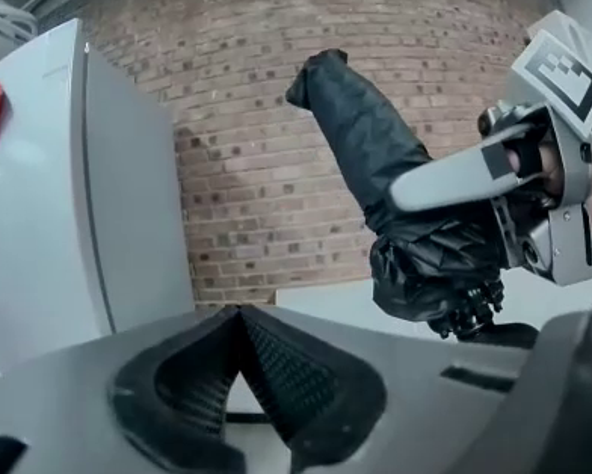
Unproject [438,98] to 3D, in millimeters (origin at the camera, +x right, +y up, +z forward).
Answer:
(691, 587, 899)

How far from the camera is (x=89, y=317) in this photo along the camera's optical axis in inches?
11.42

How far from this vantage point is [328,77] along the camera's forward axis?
165 millimetres

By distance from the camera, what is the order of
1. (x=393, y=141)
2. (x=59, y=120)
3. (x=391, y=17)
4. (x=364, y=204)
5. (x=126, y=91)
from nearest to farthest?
(x=393, y=141) < (x=364, y=204) < (x=59, y=120) < (x=126, y=91) < (x=391, y=17)

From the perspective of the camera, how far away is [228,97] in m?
0.785

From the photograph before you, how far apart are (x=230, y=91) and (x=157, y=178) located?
1.616 feet

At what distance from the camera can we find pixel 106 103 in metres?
0.319

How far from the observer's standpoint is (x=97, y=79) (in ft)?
0.905

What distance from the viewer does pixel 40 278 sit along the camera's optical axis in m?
0.260

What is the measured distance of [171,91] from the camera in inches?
29.18

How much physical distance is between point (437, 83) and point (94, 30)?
177.7 cm

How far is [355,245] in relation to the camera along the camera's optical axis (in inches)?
38.63

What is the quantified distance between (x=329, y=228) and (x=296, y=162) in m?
0.299

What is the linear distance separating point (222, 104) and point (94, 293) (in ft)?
2.681

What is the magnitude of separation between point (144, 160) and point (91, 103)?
0.782ft

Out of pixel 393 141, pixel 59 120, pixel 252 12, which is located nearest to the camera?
pixel 393 141

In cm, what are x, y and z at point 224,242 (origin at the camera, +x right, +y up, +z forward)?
(-29.0, -2.7, 91.1)

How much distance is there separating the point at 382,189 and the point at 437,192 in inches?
1.38

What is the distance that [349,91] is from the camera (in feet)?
0.522

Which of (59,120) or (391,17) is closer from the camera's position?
(59,120)

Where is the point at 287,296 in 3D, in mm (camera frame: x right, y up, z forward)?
(-28, -236, 918)

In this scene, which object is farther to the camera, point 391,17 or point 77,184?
point 391,17

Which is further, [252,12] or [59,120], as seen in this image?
[252,12]
